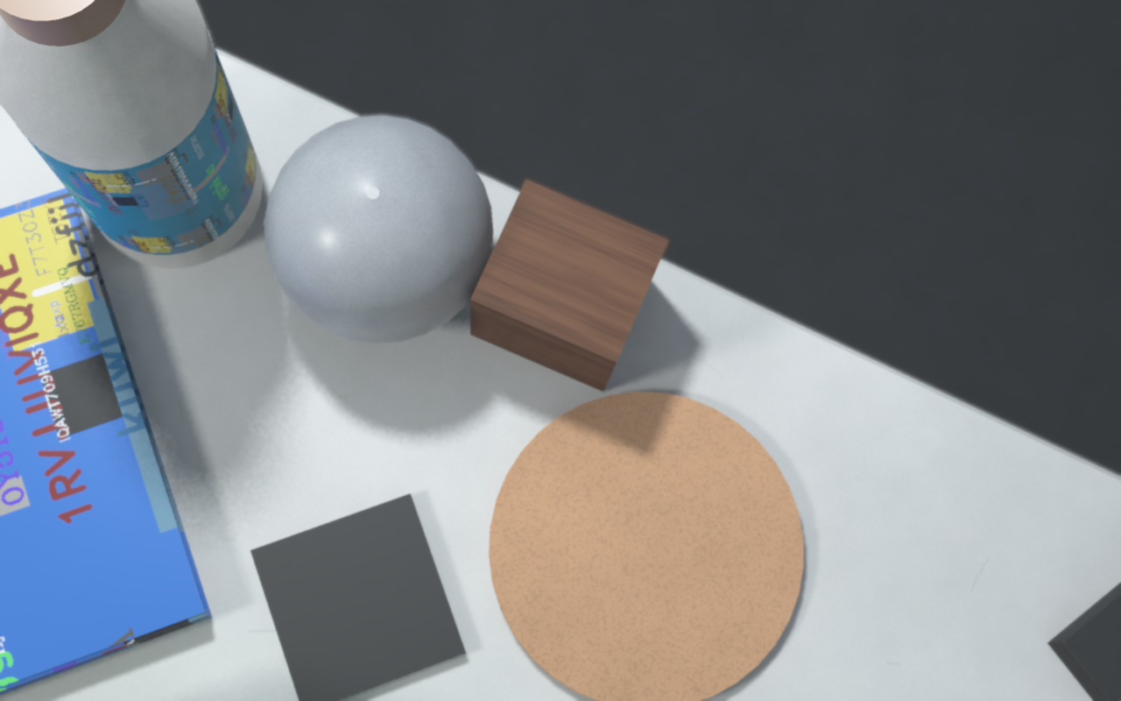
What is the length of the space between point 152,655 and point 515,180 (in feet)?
2.71

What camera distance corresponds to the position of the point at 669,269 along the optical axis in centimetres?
47.4

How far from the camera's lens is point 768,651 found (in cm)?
44.5

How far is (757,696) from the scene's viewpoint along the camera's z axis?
17.54 inches

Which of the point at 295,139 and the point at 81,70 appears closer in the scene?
the point at 81,70

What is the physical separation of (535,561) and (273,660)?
83 millimetres

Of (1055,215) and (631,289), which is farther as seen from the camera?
(1055,215)

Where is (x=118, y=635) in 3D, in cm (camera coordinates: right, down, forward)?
(-12.7, 8.2, 42.7)

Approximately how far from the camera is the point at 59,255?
45.1 cm

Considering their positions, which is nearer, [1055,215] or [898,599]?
[898,599]

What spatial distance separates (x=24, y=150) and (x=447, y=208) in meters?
0.15

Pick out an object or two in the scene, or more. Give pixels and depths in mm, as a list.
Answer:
- coaster (645, 549): 449 mm
- block (564, 285): 427 mm

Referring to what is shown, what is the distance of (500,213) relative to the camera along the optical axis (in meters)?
0.47

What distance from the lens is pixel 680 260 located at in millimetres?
1218

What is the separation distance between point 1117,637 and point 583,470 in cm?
16.7

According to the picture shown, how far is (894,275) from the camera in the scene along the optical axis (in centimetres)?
122.6

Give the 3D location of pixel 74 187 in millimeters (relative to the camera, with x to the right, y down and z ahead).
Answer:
(-132, -44, 401)

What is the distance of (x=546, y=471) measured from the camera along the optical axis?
1.486 feet
